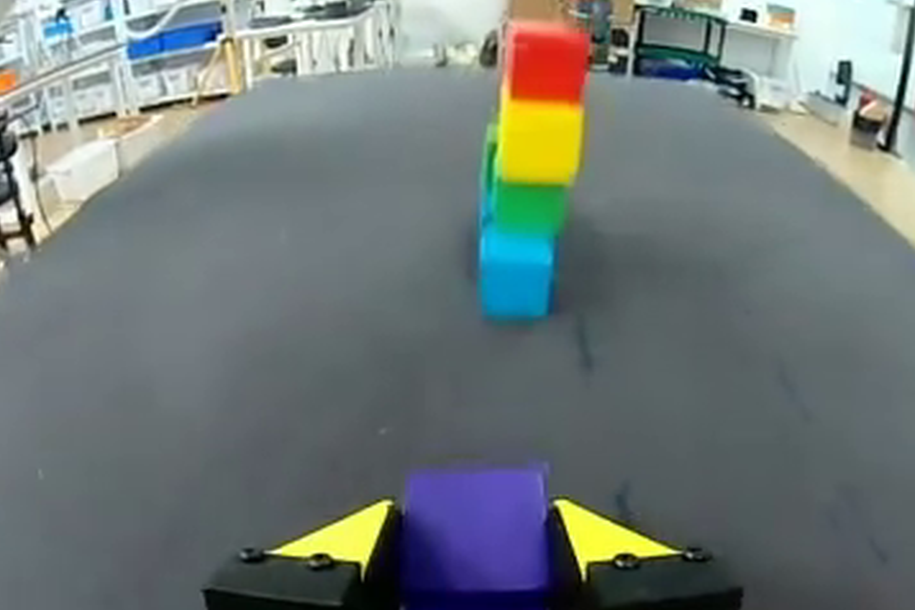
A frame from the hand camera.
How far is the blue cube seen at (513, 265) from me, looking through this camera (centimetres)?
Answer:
around 22.9 centimetres
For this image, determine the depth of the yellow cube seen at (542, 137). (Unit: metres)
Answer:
around 0.211 metres
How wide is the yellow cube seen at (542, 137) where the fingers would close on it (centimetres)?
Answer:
around 3.3 centimetres
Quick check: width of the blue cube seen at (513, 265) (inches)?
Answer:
around 1.2 inches
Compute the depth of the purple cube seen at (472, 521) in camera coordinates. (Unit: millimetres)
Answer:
around 101 millimetres
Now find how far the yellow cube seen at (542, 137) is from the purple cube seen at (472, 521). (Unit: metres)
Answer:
around 0.159 metres
